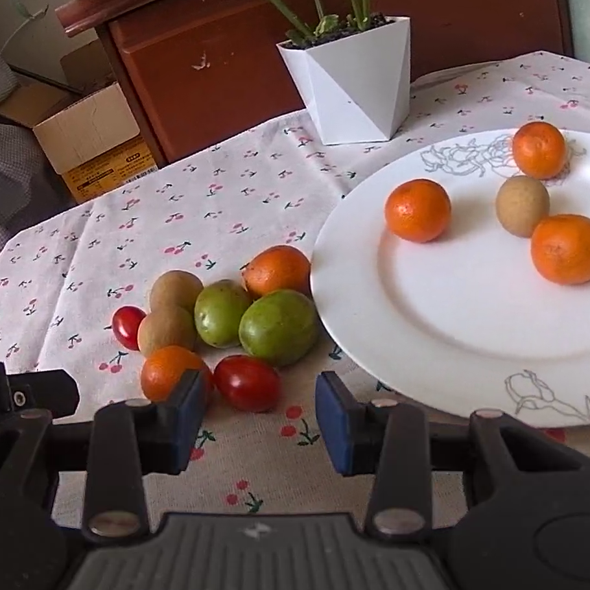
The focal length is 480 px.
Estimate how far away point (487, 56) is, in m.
0.40
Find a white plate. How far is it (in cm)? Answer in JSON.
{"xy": [455, 322], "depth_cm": 17.5}
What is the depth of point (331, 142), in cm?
36.4
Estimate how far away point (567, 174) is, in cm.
21.9
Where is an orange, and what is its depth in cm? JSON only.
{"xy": [566, 246], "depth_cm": 15.4}
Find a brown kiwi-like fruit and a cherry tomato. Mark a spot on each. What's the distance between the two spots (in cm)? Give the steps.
Brown kiwi-like fruit: pixel (170, 325), depth ~ 20.7 cm
Cherry tomato: pixel (246, 380), depth ~ 17.4 cm
Difference in the image plane ~ 3.7 cm
Depth difference = 20.7 - 17.4 = 3.3 cm
Straight-line distance = sqrt(difference in the image plane**2 + depth difference**2) = sqrt(3.7**2 + 3.3**2) = 5.0 cm
